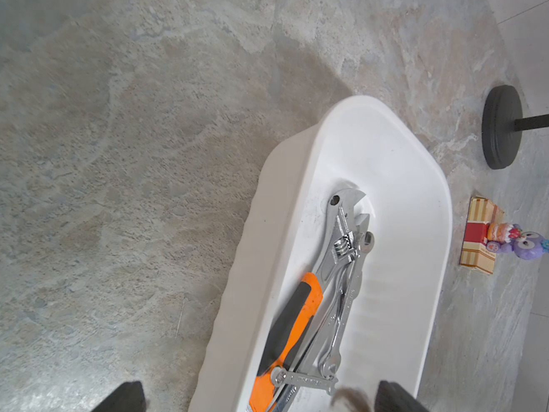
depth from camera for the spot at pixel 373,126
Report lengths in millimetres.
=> Around 180 millimetres.
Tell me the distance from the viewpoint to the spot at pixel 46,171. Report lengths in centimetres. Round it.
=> Around 13 centimetres.
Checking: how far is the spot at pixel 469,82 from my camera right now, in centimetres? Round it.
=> Around 38 centimetres.
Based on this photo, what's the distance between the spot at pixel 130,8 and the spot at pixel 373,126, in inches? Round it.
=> Around 6 inches.
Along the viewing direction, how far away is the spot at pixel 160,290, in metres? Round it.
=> Around 0.16 metres.
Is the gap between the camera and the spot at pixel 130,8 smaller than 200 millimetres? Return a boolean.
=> True
